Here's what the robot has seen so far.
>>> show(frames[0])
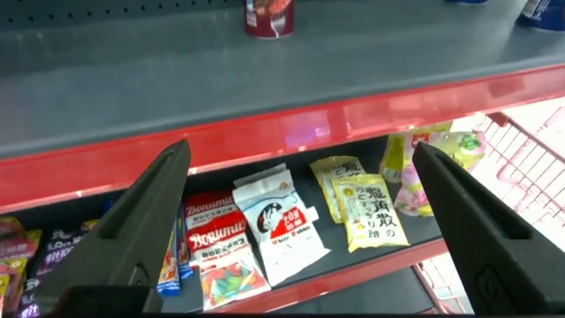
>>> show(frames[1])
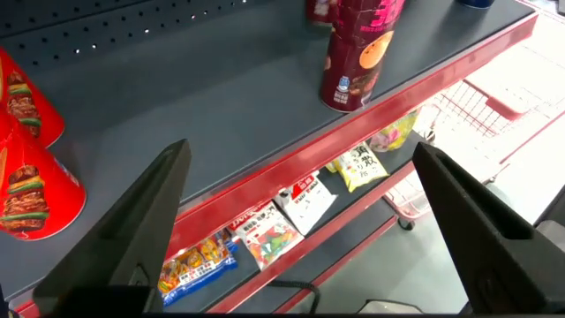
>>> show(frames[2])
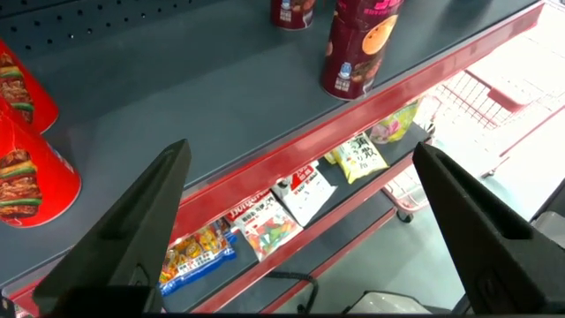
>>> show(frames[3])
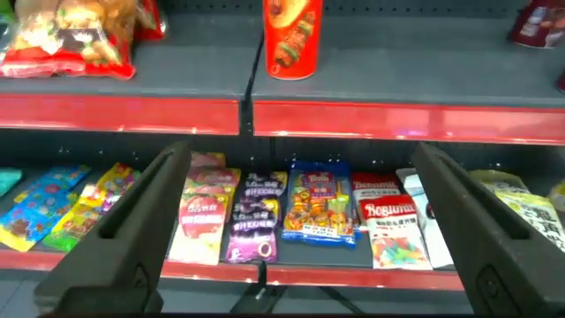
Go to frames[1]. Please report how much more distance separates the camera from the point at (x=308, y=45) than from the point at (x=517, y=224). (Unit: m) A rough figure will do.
0.36 m
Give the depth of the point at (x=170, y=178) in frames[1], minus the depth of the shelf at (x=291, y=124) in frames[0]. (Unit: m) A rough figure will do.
-0.16 m
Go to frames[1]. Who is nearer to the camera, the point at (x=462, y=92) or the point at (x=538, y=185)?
the point at (x=462, y=92)
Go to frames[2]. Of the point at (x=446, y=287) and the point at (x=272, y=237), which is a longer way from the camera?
the point at (x=446, y=287)
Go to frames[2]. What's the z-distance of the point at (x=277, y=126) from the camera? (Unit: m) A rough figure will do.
0.32 m
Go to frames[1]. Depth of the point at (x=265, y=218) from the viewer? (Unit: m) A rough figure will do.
0.68 m
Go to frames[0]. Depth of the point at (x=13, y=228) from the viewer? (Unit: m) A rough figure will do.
0.62 m
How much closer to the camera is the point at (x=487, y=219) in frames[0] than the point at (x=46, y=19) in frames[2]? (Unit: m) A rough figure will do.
0.28 m
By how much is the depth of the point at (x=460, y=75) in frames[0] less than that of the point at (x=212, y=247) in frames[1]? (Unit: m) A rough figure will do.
0.35 m
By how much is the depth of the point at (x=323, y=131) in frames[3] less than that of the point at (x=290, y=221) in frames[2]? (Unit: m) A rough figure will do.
0.36 m
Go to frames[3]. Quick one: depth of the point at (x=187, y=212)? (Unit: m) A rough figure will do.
0.68 m
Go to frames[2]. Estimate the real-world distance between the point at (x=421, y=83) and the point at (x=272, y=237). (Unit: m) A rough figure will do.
0.44 m
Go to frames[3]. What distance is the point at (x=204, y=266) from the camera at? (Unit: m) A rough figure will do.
0.62 m
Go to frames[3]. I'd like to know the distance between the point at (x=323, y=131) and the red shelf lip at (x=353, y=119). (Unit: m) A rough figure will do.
0.04 m
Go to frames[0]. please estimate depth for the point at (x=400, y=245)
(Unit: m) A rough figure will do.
0.62 m
